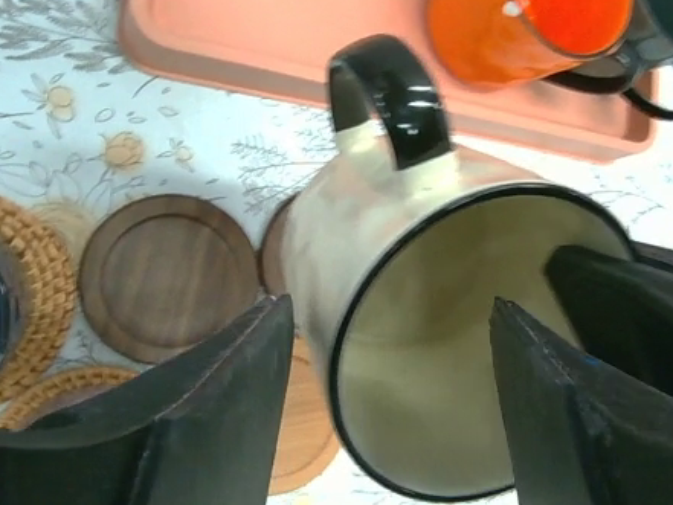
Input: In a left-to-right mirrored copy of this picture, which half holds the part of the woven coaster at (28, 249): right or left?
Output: Right.
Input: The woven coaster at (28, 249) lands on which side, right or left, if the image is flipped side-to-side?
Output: Right.
